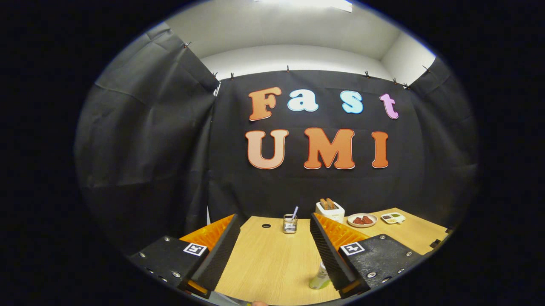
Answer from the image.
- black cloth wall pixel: x=170, y=148
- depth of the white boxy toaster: 58.0 cm.
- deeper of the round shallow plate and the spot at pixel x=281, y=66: The spot at pixel x=281, y=66.
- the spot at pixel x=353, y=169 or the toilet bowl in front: No toilet bowl visible.
